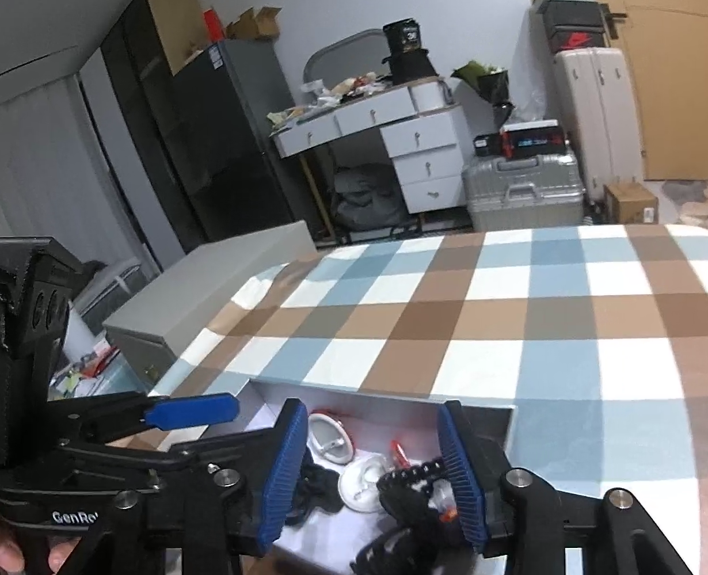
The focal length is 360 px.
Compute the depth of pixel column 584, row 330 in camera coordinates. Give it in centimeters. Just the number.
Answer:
24.5
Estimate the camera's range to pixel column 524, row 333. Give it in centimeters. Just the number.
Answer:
27.2
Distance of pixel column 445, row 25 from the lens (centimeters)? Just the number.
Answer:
149.0
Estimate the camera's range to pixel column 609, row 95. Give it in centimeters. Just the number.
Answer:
98.4
